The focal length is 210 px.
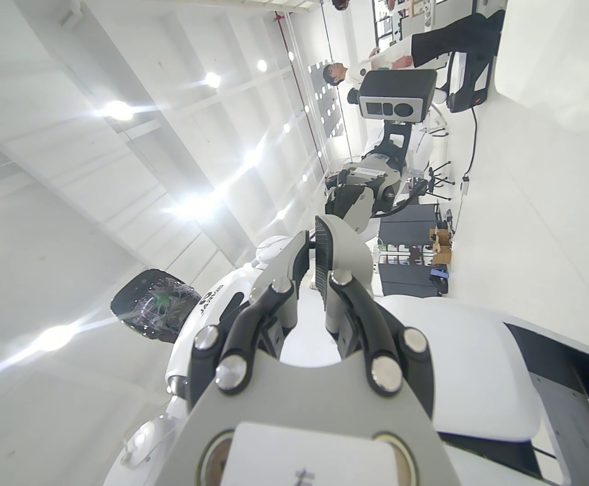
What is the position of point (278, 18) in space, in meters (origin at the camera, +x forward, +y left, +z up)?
(6.284, 1.030, 6.403)

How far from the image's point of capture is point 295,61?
6.891 meters

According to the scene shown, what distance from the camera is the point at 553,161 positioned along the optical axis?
4.154 ft

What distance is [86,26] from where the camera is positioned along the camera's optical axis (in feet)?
8.877

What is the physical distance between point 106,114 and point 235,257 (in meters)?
3.409

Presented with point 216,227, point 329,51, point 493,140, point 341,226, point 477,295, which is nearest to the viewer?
point 341,226

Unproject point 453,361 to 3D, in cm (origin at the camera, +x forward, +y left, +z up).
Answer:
(32.2, -22.2, -21.0)

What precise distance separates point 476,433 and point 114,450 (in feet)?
15.119

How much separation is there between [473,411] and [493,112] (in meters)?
2.762

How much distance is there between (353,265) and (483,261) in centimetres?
303.7

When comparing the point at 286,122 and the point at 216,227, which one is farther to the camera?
the point at 286,122

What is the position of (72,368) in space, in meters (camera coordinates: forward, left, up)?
(2.401, 2.825, -1.666)

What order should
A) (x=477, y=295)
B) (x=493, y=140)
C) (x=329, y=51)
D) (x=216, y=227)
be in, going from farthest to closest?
(x=329, y=51), (x=216, y=227), (x=477, y=295), (x=493, y=140)

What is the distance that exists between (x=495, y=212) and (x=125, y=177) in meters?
4.620

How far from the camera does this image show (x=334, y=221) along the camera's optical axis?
0.136 m

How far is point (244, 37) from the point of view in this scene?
17.632 feet

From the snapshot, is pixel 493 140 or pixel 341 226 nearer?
pixel 341 226

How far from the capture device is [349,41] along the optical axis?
6.241 meters

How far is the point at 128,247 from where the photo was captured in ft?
9.625

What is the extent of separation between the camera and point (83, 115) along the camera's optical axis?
8.180ft

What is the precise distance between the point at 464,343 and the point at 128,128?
454.1cm

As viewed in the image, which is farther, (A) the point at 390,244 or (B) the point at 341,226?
(A) the point at 390,244

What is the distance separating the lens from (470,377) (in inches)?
12.10
